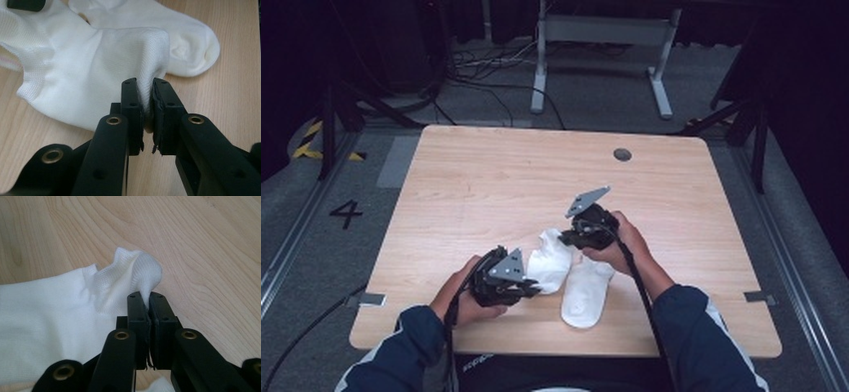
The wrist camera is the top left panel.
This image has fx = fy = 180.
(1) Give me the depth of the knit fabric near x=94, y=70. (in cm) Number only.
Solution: 12.9
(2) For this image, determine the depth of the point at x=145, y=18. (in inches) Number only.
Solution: 7.7
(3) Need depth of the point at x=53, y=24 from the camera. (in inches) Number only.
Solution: 5.6
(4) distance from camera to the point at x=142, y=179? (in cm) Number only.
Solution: 13.3
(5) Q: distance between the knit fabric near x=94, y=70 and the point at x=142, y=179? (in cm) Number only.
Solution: 8.9
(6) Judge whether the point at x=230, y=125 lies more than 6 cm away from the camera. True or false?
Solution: True.
